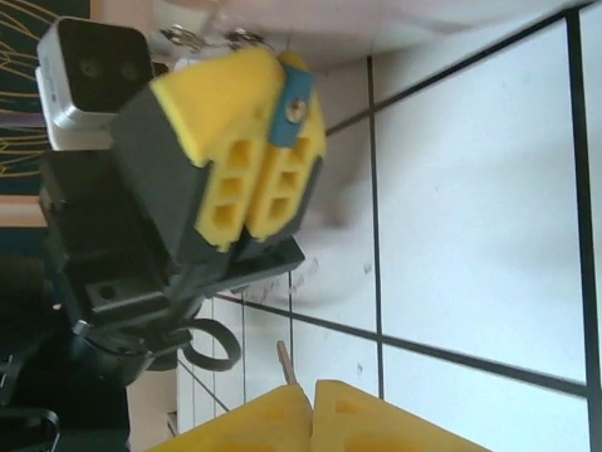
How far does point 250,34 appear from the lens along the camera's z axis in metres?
0.194

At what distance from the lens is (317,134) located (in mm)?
173

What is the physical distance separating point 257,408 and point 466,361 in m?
0.109

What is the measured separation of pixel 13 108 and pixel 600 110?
0.745 metres

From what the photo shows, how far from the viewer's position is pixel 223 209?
0.167 meters

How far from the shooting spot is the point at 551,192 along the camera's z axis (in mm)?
137

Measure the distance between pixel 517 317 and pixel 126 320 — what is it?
0.129m

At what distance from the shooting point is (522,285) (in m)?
0.146

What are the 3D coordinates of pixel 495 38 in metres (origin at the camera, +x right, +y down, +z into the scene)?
(0.061, -0.059, 0.155)

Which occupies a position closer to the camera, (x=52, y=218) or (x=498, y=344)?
(x=498, y=344)

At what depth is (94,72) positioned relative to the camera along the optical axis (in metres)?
0.208

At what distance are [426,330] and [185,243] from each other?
0.095 metres

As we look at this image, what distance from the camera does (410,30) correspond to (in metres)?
0.176

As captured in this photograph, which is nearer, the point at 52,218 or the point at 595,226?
the point at 595,226

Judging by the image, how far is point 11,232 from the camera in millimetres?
673

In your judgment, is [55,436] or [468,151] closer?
[468,151]

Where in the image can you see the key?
(285, 364)

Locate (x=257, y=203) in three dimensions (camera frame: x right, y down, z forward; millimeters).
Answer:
(-15, -8, 175)
